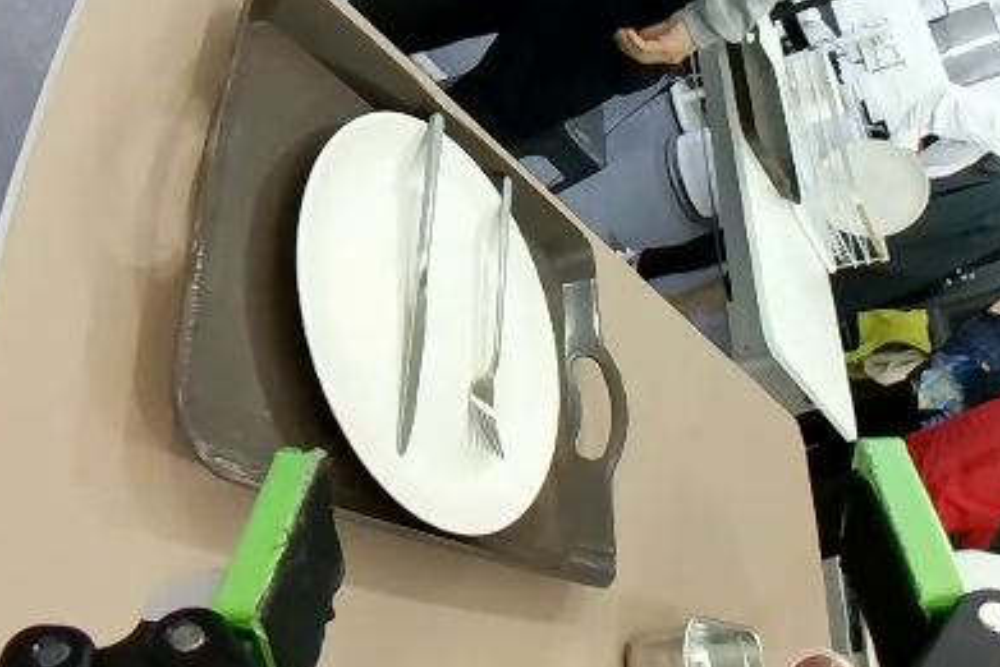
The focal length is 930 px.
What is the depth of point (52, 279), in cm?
33.3
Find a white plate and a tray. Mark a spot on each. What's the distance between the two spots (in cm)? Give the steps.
White plate: at (361, 198), depth: about 51.2 cm
Tray: at (305, 70), depth: about 52.4 cm
Offset in the image plane: about 8.4 cm
Depth offset = 52.4 - 51.2 = 1.2 cm
Distance = sqrt(offset in the image plane^2 + depth offset^2) = sqrt(8.4^2 + 1.2^2) = 8.5 cm
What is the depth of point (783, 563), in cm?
106.8
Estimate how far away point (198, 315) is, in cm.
39.7
